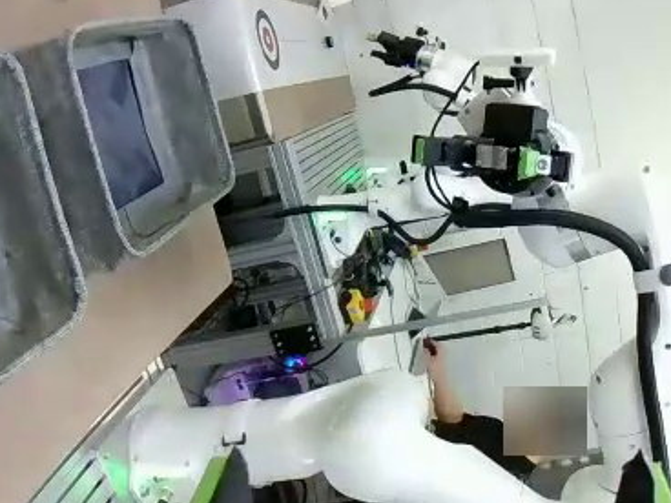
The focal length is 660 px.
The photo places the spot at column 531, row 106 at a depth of 62cm.
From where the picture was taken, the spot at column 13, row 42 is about 57cm away.
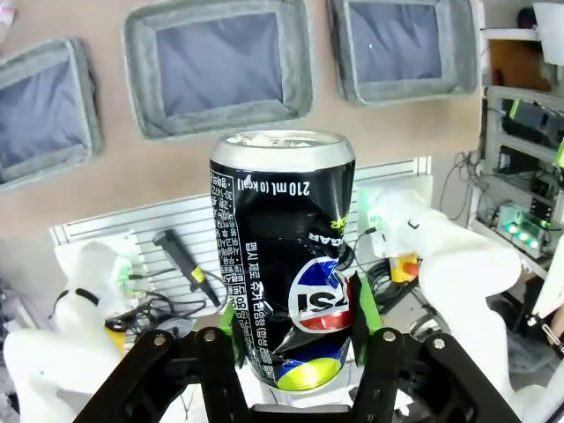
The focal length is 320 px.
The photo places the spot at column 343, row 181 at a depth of 10cm.
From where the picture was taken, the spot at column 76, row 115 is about 47cm away.
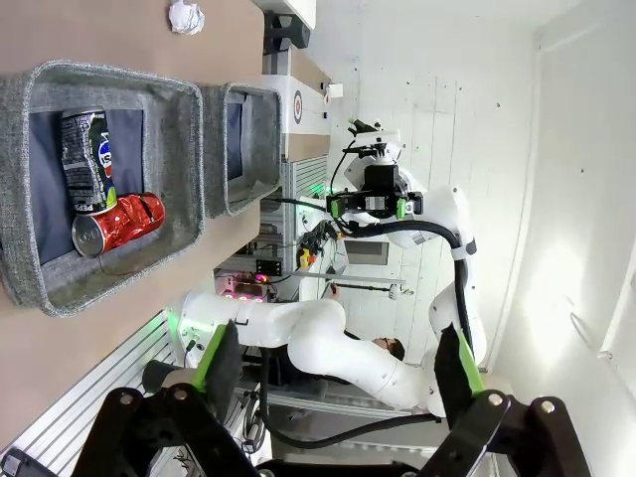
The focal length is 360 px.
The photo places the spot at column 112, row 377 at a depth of 59cm.
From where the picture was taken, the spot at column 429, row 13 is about 286cm away.
